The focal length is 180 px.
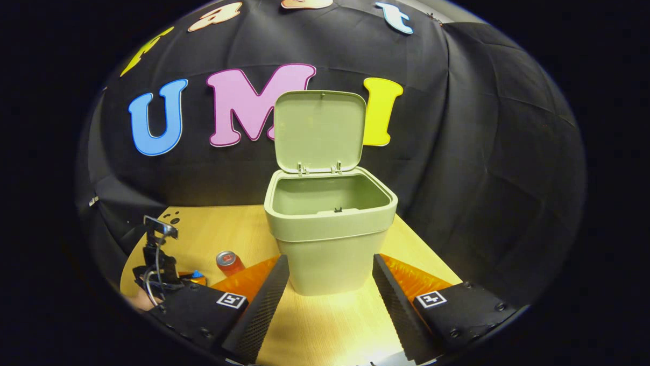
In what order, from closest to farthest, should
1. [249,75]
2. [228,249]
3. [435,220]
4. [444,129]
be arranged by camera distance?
1. [249,75]
2. [228,249]
3. [444,129]
4. [435,220]

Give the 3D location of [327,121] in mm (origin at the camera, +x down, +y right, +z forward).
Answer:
(-142, 4, 334)

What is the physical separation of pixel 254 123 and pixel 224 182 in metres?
0.294

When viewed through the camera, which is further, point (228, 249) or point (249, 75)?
point (228, 249)

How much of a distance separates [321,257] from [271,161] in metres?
0.438

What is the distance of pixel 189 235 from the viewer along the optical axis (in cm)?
48.9

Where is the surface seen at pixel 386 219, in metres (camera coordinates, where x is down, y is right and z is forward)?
(0.061, 0.091, 0.240)

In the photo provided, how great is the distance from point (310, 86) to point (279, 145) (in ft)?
0.937

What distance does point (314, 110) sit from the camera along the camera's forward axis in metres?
0.316

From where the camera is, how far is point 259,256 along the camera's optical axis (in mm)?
452

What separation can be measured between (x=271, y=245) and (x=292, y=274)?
0.263 m

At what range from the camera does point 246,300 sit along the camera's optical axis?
0.213 feet

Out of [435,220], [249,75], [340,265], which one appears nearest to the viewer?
[340,265]

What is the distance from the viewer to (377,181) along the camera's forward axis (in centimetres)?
32.1

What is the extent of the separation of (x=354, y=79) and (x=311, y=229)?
1.751 ft

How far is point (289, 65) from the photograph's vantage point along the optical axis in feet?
1.322

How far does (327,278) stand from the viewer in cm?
28.9

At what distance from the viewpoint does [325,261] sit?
0.840 feet

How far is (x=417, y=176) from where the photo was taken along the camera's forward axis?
0.775 meters

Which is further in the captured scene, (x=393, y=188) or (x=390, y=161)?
(x=393, y=188)

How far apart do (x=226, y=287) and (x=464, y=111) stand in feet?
2.937

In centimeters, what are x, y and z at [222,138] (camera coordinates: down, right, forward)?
(-16.9, -34.4, 48.7)

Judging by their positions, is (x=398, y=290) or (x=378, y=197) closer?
(x=398, y=290)
